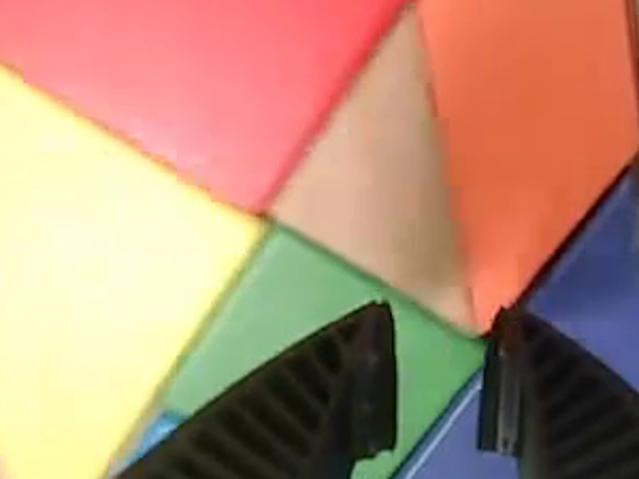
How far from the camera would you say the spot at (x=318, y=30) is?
12.5 centimetres.
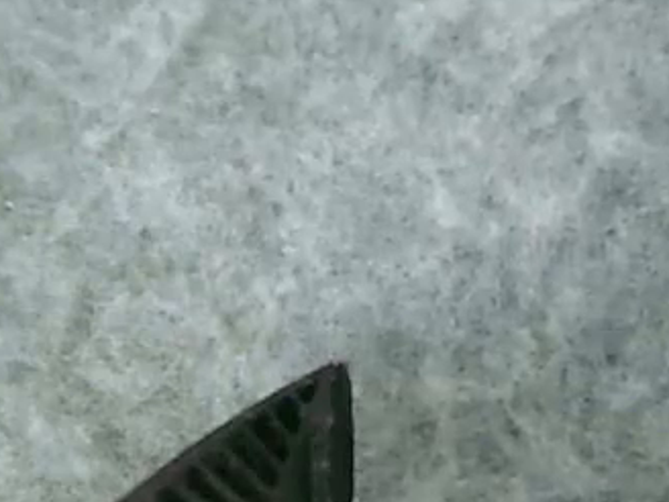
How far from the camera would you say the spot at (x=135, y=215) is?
12.9 centimetres.
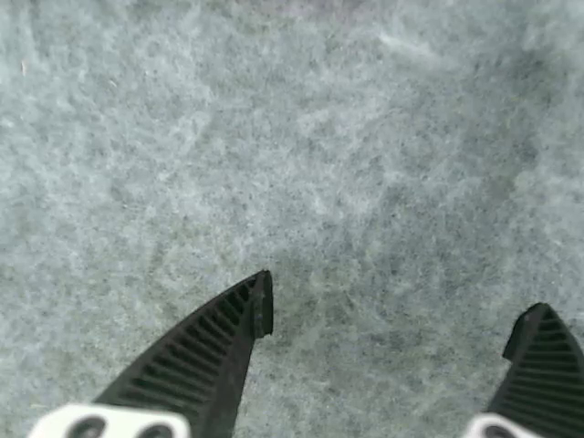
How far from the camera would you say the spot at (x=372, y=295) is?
13.4 centimetres.
